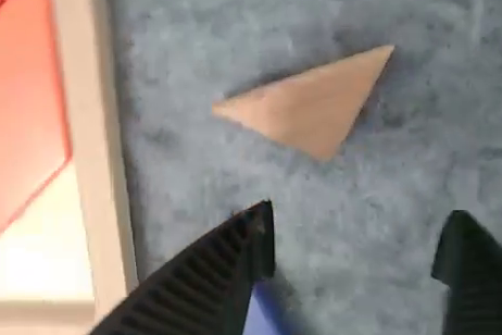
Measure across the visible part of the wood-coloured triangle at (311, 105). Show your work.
Physical size ≈ 2.3 cm
Endpoints: (301, 73), (329, 157)
Size in the image = √((329 − 301)² + (157 − 73)²) = 89 px
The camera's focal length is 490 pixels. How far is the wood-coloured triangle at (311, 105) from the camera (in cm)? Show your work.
Distance from the camera = focal length × physical size / size in the image = 490 × 2.3 / 89 = 12.7 cm
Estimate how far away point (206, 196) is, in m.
0.143
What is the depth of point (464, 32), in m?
0.122
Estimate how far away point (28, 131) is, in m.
0.127
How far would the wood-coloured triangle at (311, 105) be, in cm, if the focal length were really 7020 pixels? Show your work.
Distance from the camera = focal length × physical size / size in the image = 7020 × 2.3 / 89 = 181.4 cm
